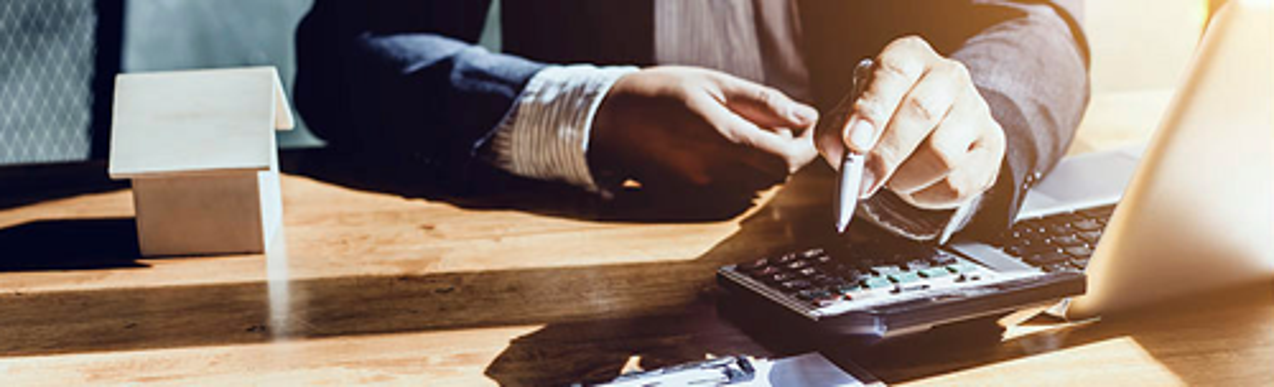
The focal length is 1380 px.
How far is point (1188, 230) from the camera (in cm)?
84.3
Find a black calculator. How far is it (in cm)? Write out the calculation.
Location: (921, 278)
Opposite edges: (732, 294), (1094, 248)
Apparent span = sqrt((1094 - 732)^2 + (294 - 248)^2) = 365 px
Physical span ≈ 22.0 cm
Depth = focal length * physical span / apparent span = 1380 * 22.0 / 365 = 83.2 cm
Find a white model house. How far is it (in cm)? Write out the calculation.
Location: (200, 159)
Opposite edges: (184, 72), (220, 253)
Apparent span = sqrt((220 - 184)^2 + (253 - 72)^2) = 185 px
Physical span ≈ 13.6 cm
Depth = focal length * physical span / apparent span = 1380 * 13.6 / 185 = 101.4 cm
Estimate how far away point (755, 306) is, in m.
0.847
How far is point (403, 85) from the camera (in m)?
1.395
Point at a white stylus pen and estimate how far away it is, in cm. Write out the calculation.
Location: (852, 159)
Opposite edges: (844, 232), (865, 59)
Apparent span = sqrt((865 - 844)^2 + (232 - 59)^2) = 174 px
Physical span ≈ 10.0 cm
Depth = focal length * physical span / apparent span = 1380 * 10.0 / 174 = 79.3 cm
